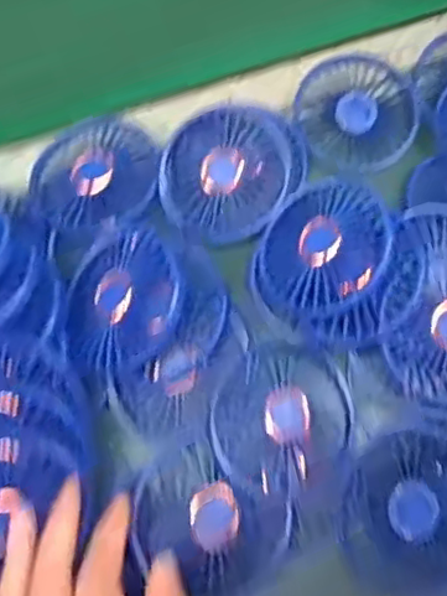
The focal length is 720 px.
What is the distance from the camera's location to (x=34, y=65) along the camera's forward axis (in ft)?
2.130

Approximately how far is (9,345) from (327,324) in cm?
18.1

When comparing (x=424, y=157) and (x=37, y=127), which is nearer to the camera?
(x=424, y=157)

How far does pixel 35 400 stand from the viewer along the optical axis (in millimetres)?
441

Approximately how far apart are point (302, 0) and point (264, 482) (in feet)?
1.554

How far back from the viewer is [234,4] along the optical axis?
0.697 meters

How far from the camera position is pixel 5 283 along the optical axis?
0.462 meters

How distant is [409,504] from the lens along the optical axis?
0.439m

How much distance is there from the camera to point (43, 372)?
17.66 inches

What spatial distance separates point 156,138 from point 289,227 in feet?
0.412

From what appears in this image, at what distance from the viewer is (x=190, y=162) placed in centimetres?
49.6

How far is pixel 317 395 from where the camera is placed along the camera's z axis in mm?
470

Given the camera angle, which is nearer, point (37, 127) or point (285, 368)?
point (285, 368)

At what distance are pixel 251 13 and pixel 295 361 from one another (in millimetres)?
401

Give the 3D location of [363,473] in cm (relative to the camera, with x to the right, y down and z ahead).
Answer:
(8.5, 10.1, 45.8)

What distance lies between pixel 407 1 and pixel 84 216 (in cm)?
40.2

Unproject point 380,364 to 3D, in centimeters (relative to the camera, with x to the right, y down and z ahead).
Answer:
(9.6, 3.9, 44.9)

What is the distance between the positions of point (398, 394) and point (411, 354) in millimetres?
24

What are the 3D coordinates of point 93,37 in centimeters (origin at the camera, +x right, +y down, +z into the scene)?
(-12.4, -24.5, 67.2)

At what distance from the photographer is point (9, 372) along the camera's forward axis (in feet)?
1.462
